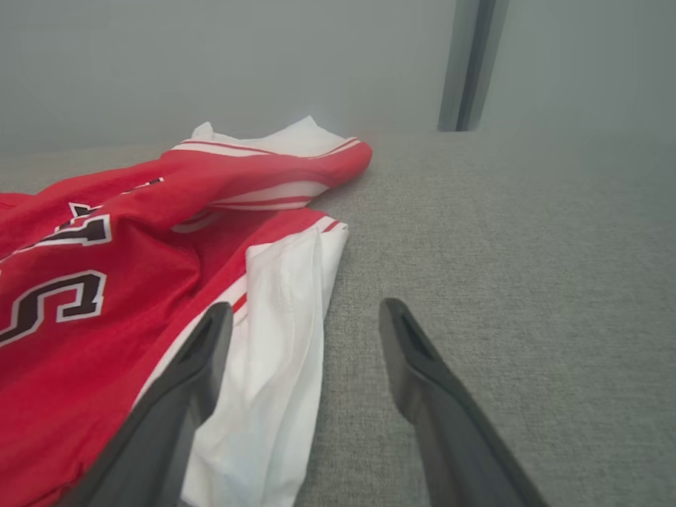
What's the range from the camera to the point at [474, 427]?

Roughly 7.0 cm

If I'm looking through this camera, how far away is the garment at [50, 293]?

Roughly 13.7 cm

